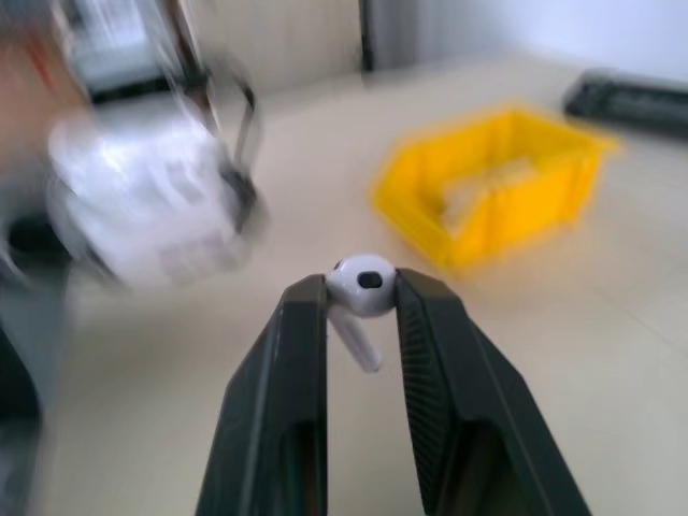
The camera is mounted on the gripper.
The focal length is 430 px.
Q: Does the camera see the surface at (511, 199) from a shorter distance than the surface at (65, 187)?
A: no
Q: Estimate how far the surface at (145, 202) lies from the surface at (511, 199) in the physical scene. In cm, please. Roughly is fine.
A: 27 centimeters
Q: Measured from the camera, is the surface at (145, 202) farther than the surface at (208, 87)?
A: no
